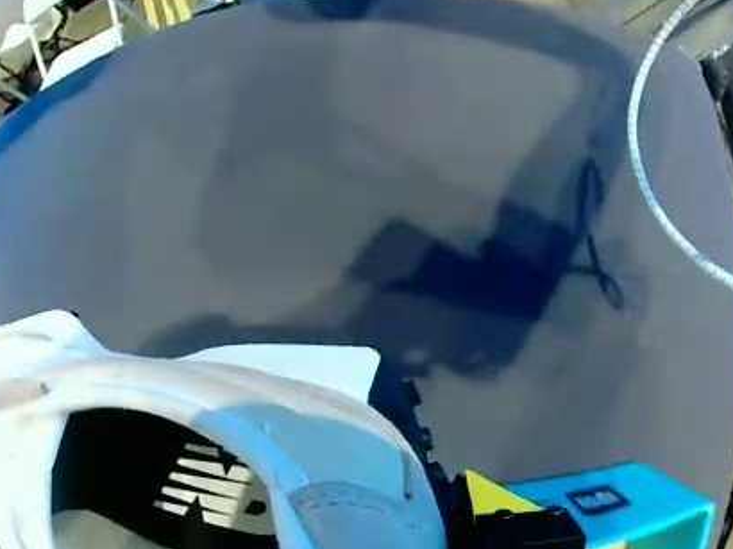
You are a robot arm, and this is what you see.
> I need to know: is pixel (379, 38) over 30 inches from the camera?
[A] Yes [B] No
[B]
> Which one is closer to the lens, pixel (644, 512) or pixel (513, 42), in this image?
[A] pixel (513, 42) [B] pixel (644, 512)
[B]
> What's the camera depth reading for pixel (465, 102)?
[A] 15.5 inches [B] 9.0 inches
[A]
